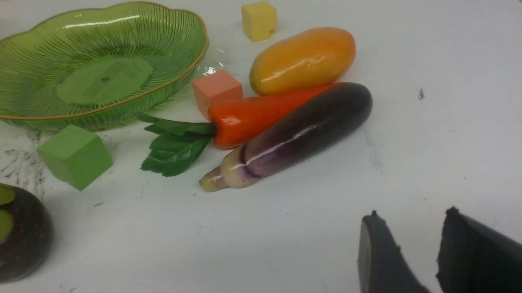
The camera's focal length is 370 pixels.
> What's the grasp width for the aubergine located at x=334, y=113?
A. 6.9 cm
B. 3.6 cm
B
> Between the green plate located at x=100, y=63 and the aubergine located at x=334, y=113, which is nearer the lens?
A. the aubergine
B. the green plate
A
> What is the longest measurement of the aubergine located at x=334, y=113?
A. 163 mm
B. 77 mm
A
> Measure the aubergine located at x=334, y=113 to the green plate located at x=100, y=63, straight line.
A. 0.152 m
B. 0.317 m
B
